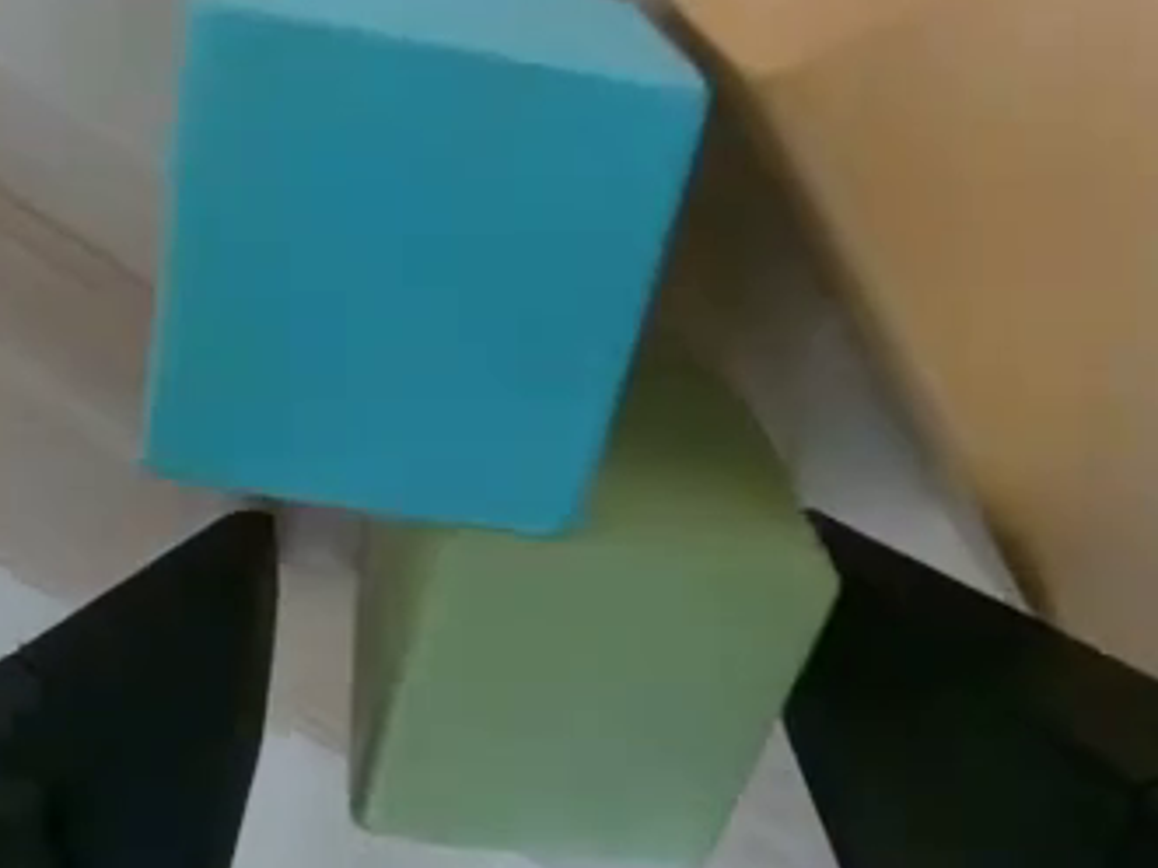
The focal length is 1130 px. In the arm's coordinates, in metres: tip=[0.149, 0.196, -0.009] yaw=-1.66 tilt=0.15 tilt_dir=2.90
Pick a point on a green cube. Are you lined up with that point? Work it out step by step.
Green cube: pixel (585, 649)
Spot straight below the gripper: (529, 558)
Error right in the image ~ 0.002 m
Error up in the image ~ 0.012 m (measured in the arm's xy plane; from this camera angle, the point appears below the landing spot)
Image right, in the arm's axes = (cos(yaw), sin(yaw)) = (cos(-1.66), sin(-1.66)) = (-0.089, -0.996)
Image up, in the arm's axes = (-sin(yaw), cos(yaw)) = (0.996, -0.089)
Move = error right * image right + error up * image up = 0.002 * (-0.089, -0.996) + 0.012 * (0.996, -0.089) = (0.012, -0.003) m
Goal = tip + move = (0.149, 0.196) + (0.012, -0.003) = (0.161, 0.193) m
Distance to move = sqrt(0.012**2 + (-0.003)**2) = 0.012 m
Lined up (within 0.02 m)? 0.012 < 0.02, so yes
